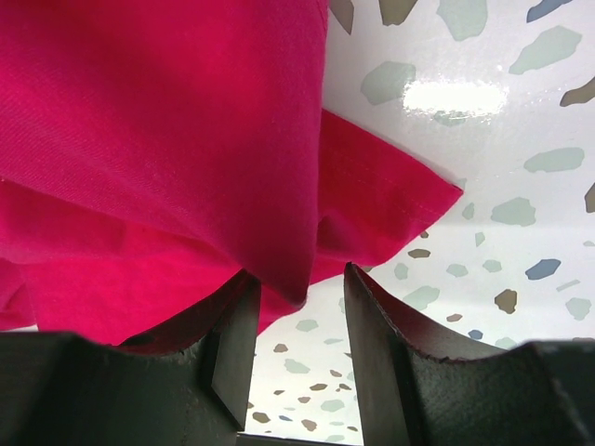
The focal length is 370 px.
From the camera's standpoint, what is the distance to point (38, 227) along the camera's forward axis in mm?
142

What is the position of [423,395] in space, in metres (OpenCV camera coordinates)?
(0.018, 0.025, 0.055)

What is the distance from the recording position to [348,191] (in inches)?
6.11

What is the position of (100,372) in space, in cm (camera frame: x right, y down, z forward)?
(-2.2, 1.6, 4.0)

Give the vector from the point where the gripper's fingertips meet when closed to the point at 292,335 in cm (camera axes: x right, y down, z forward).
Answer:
(-0.7, 5.0, 8.1)

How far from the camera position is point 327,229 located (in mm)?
162

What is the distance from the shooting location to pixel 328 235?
164mm

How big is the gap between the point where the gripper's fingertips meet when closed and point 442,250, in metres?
0.073

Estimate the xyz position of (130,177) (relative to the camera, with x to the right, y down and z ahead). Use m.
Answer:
(-0.047, -0.014, 0.098)

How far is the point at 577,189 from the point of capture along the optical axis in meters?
0.149

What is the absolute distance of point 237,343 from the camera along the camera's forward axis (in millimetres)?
98

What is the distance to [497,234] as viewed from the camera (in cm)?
16.7

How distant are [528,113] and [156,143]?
12.8 cm

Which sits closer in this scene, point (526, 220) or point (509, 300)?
point (526, 220)

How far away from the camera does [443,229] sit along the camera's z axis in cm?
16.8

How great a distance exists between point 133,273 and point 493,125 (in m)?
0.167

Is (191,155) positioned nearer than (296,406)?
Yes

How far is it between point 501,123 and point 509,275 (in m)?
0.083

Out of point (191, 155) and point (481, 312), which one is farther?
point (481, 312)

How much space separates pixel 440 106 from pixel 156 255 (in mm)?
132

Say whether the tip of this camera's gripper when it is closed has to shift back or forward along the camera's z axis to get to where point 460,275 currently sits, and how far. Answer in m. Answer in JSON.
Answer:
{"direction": "forward", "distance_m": 0.035}

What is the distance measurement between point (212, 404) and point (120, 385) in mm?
36

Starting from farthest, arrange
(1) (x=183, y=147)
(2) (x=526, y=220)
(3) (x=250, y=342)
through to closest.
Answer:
(2) (x=526, y=220) > (3) (x=250, y=342) > (1) (x=183, y=147)

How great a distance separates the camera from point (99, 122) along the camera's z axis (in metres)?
0.089

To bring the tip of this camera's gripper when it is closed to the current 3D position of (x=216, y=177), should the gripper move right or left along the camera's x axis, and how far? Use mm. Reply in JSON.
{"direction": "left", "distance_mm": 24}

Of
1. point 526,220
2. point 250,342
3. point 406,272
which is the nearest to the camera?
point 250,342

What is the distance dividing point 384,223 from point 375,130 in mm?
42
